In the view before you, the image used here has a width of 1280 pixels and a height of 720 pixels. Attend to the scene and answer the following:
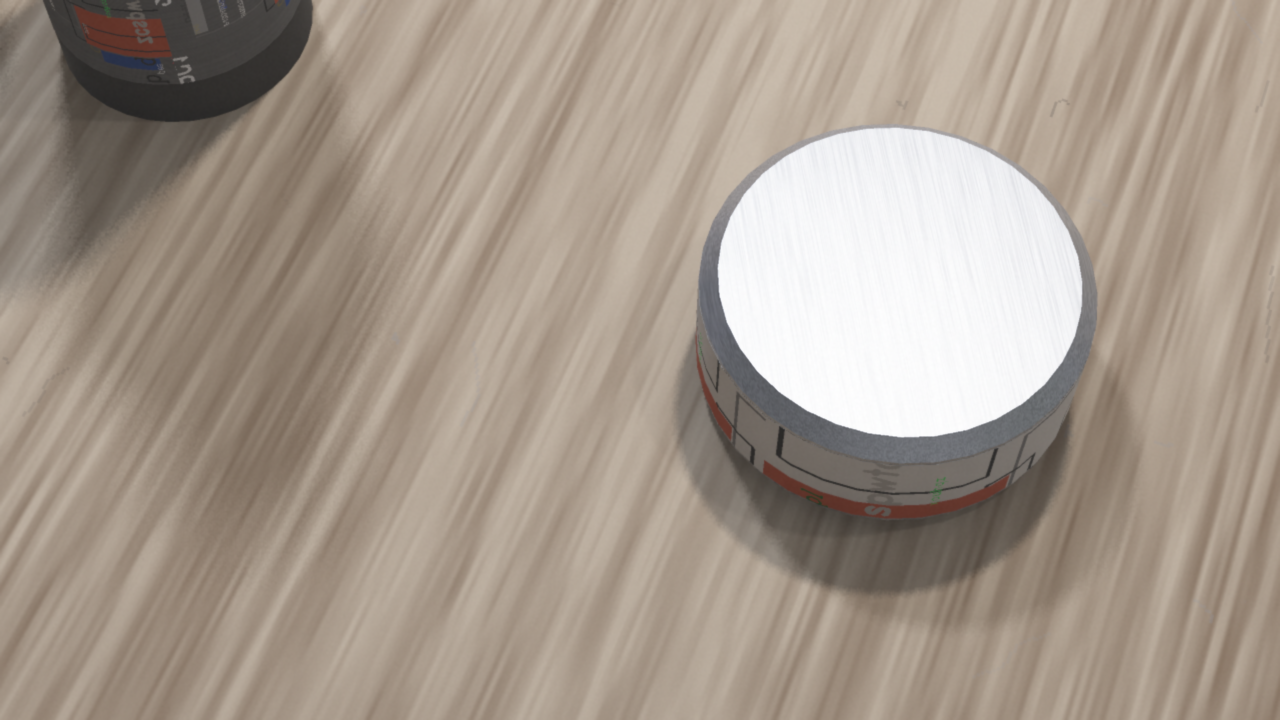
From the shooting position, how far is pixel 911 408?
431mm

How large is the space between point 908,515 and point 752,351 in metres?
0.051

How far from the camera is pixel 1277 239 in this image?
493mm

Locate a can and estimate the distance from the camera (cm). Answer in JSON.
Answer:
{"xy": [892, 320], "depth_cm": 44.2}

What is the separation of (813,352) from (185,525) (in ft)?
0.462

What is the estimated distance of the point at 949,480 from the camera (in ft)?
1.439

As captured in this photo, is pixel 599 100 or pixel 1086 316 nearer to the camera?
pixel 1086 316

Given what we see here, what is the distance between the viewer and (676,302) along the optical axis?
1.590ft

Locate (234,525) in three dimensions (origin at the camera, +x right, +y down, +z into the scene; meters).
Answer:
(-0.088, 0.036, 0.457)

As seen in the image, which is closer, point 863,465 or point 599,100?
point 863,465

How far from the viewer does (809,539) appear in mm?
455

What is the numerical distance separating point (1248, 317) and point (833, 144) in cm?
10.5

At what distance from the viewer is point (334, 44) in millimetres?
521

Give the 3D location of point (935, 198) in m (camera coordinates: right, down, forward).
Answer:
(0.064, -0.035, 0.457)

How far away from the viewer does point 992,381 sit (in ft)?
1.425

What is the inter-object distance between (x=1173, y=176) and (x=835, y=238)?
0.330 feet

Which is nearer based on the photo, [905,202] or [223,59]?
[905,202]

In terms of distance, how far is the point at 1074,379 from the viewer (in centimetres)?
43.9
